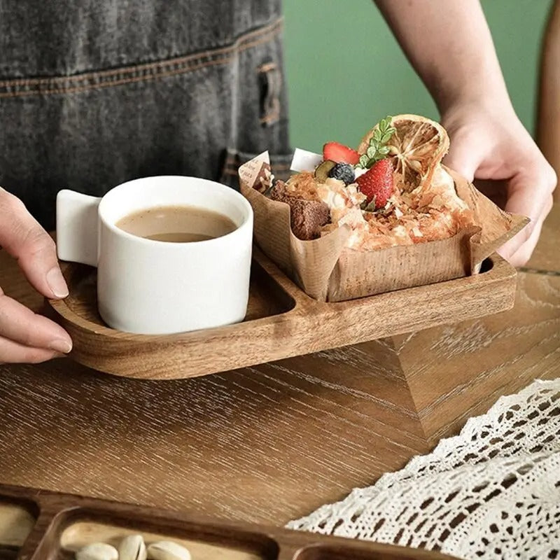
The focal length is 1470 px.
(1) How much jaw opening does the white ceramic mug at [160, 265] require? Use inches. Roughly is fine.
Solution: 3in
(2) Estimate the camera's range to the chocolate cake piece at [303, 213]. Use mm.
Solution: 772mm
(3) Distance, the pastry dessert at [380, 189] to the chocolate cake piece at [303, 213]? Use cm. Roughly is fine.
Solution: 5cm
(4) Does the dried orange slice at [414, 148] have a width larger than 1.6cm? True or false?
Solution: true
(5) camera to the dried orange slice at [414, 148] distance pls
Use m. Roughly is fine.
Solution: 0.83m
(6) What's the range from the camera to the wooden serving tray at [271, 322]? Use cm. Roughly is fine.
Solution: 74cm
